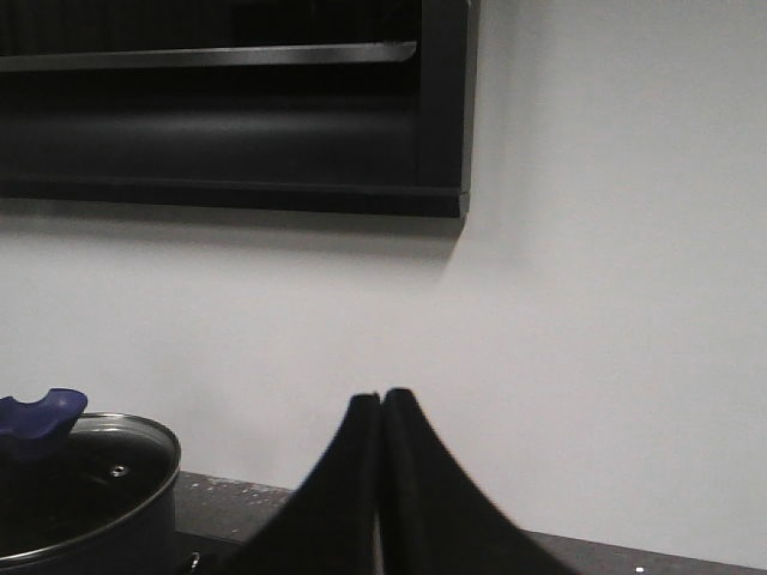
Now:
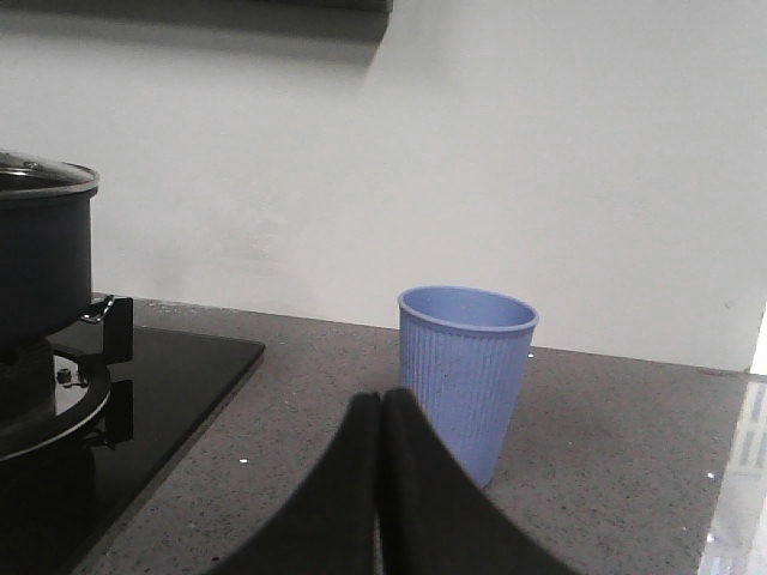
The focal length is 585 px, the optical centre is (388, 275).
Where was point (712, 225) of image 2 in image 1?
out of view
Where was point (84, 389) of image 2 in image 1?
out of view
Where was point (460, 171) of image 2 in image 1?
[550, 362]
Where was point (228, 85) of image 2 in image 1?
[310, 280]
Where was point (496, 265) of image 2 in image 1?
[597, 460]
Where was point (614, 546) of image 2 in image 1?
out of view
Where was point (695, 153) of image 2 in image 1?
out of view
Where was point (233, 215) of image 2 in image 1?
[318, 402]
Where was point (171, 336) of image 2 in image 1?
hidden
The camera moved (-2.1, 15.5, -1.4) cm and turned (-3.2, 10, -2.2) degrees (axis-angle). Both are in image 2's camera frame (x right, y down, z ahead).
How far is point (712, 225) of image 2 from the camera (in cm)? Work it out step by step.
In image 1: out of view, so can't triangulate
Estimated depth ~ 56.1 cm
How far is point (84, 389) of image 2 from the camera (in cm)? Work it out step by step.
In image 1: out of view, so can't triangulate
Estimated depth ~ 39.4 cm
